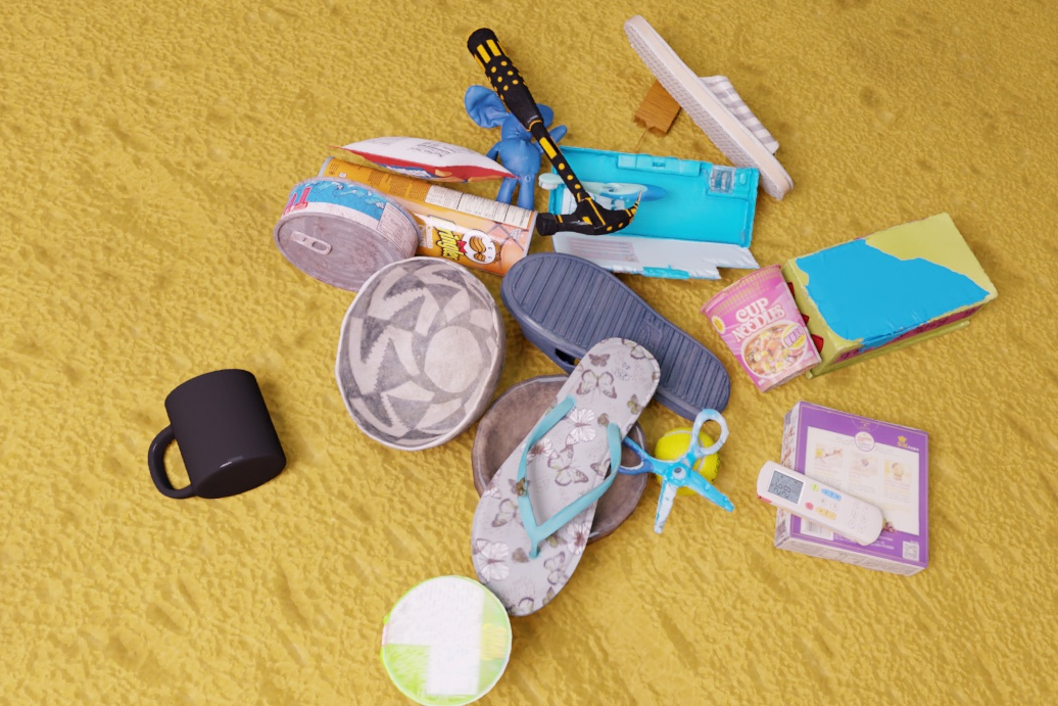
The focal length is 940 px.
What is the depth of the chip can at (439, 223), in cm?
95.8
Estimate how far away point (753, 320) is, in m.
0.924
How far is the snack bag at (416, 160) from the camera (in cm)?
94.3
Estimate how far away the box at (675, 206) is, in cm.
101.2
